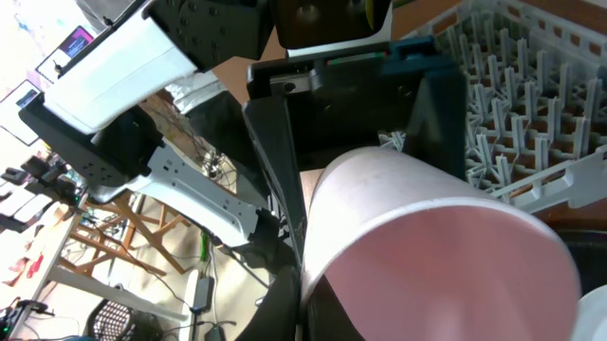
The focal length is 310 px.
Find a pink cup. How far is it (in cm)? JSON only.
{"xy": [448, 268], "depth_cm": 12.3}
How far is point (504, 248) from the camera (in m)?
0.099
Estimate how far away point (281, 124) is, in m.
0.138
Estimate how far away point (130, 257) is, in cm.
205.5
